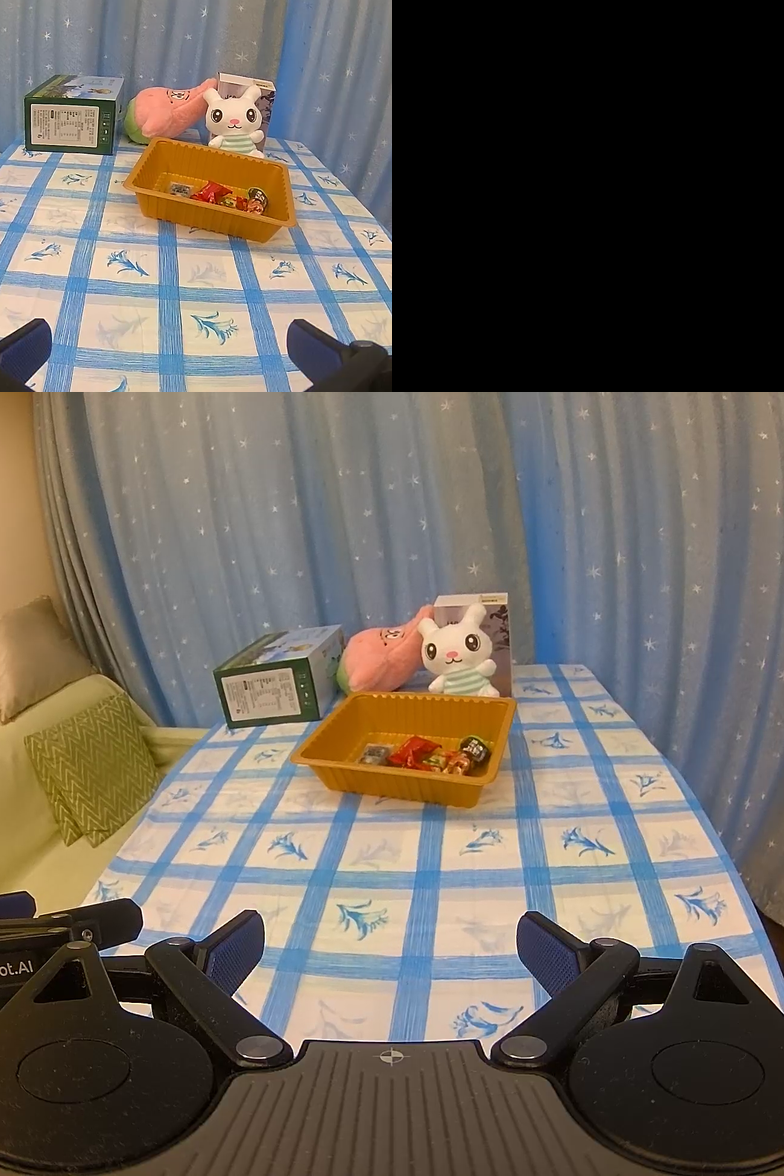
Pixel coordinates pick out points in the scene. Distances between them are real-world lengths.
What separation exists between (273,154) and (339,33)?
1.388ft

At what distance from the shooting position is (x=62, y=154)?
0.75 metres

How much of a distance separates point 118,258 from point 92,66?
30.27 inches

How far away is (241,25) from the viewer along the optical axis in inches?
35.52

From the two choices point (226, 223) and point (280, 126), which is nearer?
point (226, 223)

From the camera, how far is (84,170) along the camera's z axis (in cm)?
70.6

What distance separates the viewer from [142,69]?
104.6cm

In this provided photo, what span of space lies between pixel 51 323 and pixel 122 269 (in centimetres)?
13.3

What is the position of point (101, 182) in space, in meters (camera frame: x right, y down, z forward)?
(-0.180, -0.028, 0.672)

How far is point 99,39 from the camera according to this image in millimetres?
1020

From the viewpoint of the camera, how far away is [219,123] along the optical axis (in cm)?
77.8

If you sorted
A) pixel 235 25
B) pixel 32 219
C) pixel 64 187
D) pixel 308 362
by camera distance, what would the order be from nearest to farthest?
pixel 308 362 → pixel 32 219 → pixel 64 187 → pixel 235 25

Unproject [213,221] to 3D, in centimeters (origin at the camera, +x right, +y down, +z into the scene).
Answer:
(2.8, 3.9, 57.3)

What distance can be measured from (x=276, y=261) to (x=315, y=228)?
15.0 centimetres

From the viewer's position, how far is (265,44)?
93.8 cm

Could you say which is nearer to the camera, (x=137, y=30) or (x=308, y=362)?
(x=308, y=362)

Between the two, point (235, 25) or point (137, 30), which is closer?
point (235, 25)

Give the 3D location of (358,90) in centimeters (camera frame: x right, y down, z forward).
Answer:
(48.5, -32.4, 97.3)

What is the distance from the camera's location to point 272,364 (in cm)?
37.9

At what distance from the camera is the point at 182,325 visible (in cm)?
41.3

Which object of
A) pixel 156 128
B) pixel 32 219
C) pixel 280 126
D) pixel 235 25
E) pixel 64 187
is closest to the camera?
pixel 32 219

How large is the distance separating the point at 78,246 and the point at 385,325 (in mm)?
473

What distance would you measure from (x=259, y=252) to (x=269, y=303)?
11.2 centimetres
